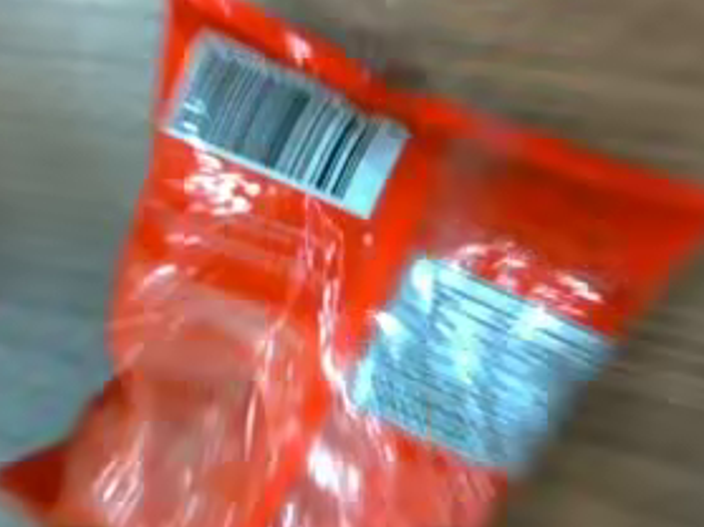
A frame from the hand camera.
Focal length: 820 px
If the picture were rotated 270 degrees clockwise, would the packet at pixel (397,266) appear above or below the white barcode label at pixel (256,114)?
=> above
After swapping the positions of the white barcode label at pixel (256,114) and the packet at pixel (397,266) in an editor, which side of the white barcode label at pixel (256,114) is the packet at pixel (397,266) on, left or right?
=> left
